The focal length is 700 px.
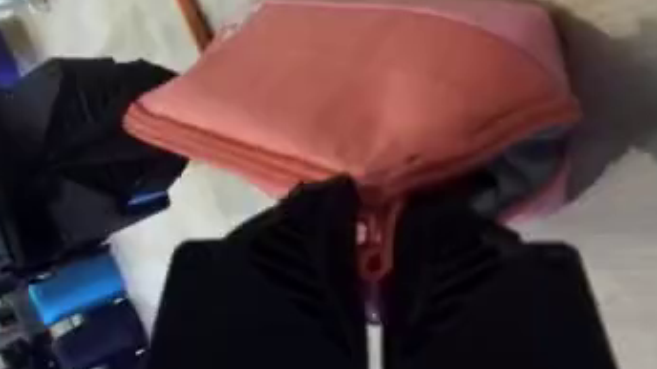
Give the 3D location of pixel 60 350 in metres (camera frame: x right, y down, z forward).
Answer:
(-0.357, 0.222, 0.971)

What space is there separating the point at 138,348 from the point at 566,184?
867 millimetres

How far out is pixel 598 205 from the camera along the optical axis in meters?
0.25

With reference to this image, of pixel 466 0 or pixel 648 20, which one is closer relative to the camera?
pixel 648 20

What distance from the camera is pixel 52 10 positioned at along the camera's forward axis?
2.495 feet

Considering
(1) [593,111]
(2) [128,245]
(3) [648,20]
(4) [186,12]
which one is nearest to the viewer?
(3) [648,20]

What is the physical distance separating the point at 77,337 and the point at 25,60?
375 mm

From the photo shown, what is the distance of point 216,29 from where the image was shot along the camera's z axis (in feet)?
1.48

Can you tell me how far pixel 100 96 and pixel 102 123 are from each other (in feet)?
0.05

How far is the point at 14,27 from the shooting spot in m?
0.91

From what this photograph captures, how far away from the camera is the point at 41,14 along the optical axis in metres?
0.81

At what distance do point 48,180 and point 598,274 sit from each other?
26.8cm

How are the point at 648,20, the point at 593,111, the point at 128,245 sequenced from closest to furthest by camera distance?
the point at 648,20 < the point at 593,111 < the point at 128,245

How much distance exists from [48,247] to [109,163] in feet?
0.19

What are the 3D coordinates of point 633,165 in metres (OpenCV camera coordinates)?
(0.102, -0.006, 0.228)

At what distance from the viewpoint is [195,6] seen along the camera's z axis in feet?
1.51

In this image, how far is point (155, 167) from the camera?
365 mm

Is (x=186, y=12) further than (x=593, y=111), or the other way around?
(x=186, y=12)

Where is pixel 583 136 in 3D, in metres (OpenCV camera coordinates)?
(0.090, -0.017, 0.241)

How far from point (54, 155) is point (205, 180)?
0.21 m

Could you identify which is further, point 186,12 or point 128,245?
point 128,245

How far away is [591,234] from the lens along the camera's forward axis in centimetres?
25.4

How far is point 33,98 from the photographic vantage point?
36.1 centimetres
